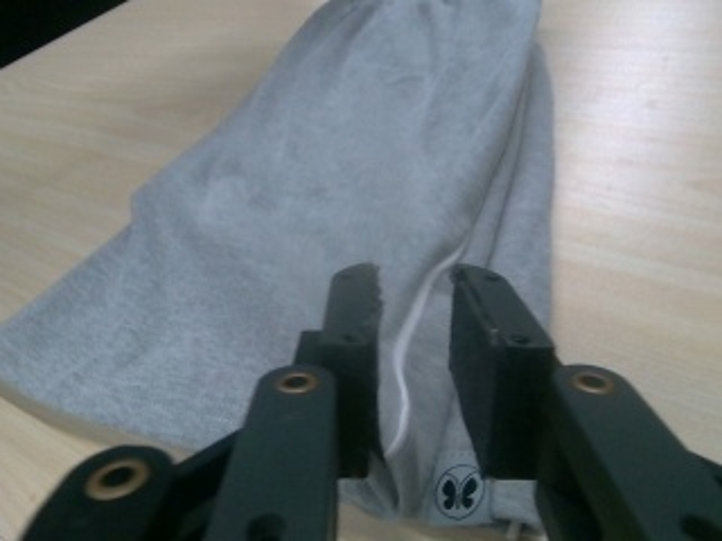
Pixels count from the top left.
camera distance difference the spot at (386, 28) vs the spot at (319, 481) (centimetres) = 30.0
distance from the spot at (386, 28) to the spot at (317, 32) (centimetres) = 5.6
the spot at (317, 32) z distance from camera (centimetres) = 37.3
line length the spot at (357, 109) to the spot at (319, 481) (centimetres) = 27.7
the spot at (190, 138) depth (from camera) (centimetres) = 34.8
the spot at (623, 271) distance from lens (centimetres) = 19.6
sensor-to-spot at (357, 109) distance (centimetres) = 30.1
